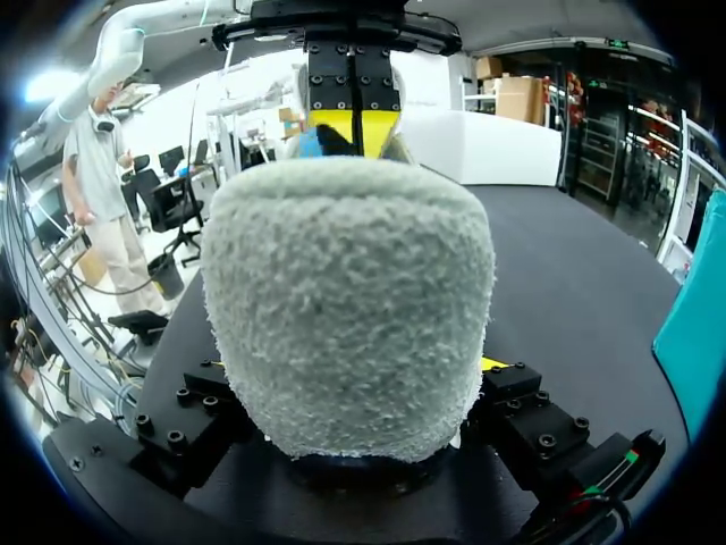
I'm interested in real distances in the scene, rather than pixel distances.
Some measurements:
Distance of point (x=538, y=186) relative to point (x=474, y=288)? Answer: 57.1 cm
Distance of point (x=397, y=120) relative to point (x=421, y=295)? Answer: 10.9 cm
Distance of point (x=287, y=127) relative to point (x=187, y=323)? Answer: 425.2 cm
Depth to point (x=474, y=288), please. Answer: 4.7 cm
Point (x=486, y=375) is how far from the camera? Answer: 7.0 cm
